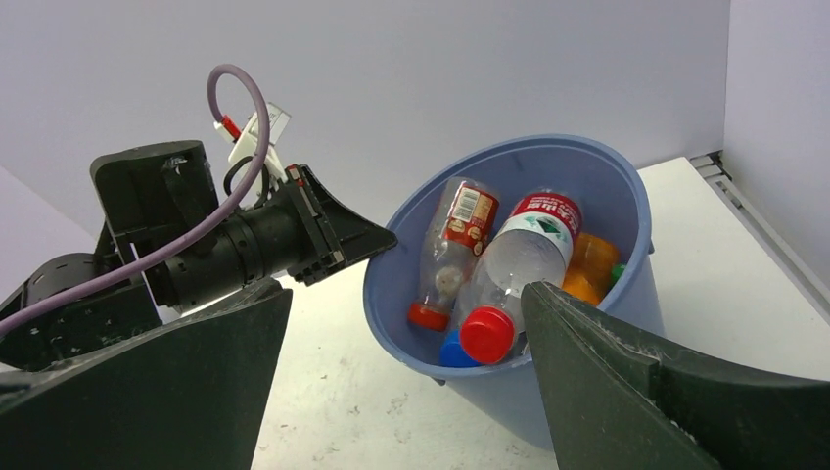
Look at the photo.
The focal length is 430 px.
### Reading the photo as a north-up map, which of the red cap at column 488, row 330 or the bottle at column 526, row 257 would you reach first when walking in from its northern edge?
the bottle

### Would a sideways shift to the camera's left take the gripper away from or toward the red cap at column 488, row 330?
away from

### In which direction, right or left, would the bin at column 569, row 164 travel across the frame if it were brought toward the middle?
left

